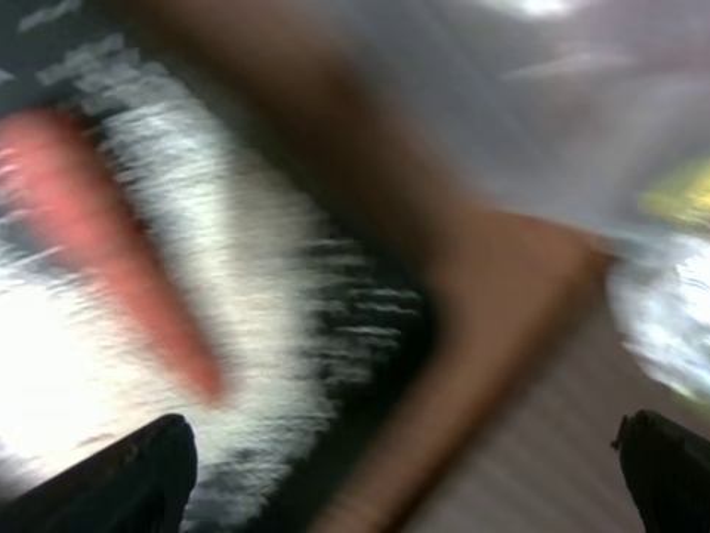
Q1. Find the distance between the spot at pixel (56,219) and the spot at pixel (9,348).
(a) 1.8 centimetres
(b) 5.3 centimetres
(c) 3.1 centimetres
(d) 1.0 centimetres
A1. b

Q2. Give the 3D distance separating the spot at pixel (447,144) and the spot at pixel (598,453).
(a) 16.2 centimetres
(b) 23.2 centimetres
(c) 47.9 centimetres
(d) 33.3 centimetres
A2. b

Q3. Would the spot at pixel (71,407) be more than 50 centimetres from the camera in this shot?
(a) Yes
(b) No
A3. b

